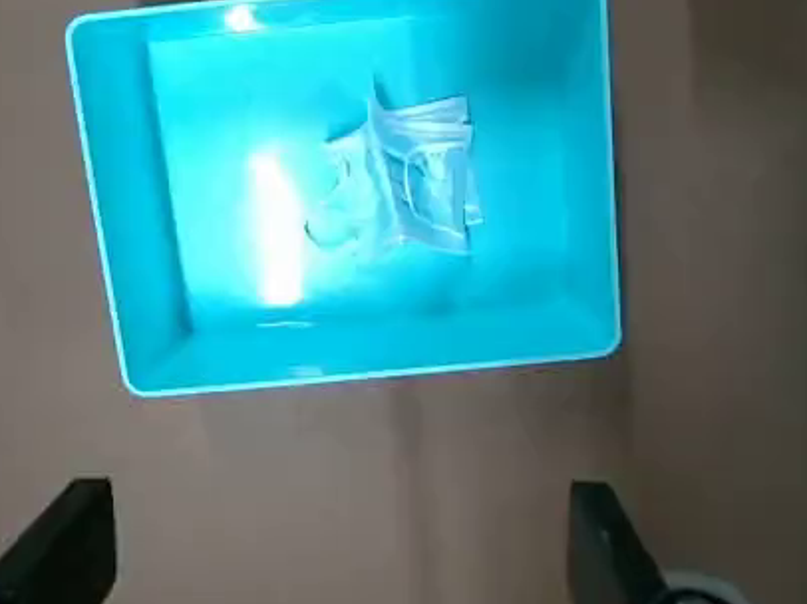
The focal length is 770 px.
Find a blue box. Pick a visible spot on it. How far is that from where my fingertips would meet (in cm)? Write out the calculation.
Where the fingertips would meet: at (346, 493), depth ≈ 15.6 cm
Blue box: at (209, 104), depth ≈ 56.5 cm
Ahead = object depth - fingertip depth = 56.5 - 15.6 = 40.9 cm
Right of the fingertips ≈ -12.2 cm
Down from the fingertips ≈ -15.3 cm
Distance = sqrt(ahead^2 + right^2 + down^2) = sqrt(40.9^2 + (-12.2)^2 + (-15.3)^2) = 45.3 cm
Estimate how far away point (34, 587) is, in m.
0.110
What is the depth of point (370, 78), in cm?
56.0
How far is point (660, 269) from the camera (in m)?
0.582
